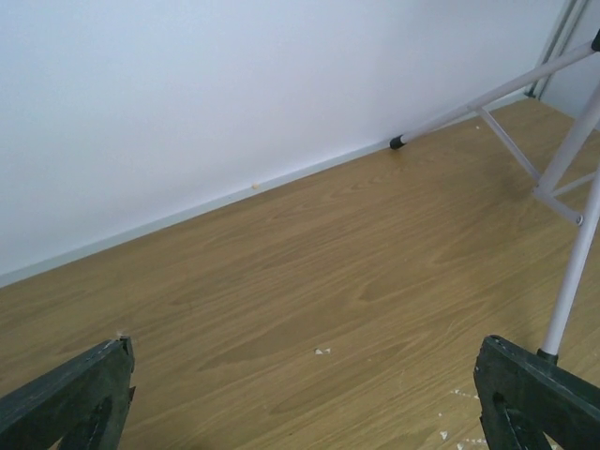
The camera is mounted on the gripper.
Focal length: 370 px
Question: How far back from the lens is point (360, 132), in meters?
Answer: About 0.614 m

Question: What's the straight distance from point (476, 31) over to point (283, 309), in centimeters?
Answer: About 54.0 cm

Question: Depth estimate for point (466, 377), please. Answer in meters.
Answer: About 0.364 m

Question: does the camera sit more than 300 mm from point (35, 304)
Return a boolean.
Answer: True

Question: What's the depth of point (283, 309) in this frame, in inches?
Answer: About 16.6 in

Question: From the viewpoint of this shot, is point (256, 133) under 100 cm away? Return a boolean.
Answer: True

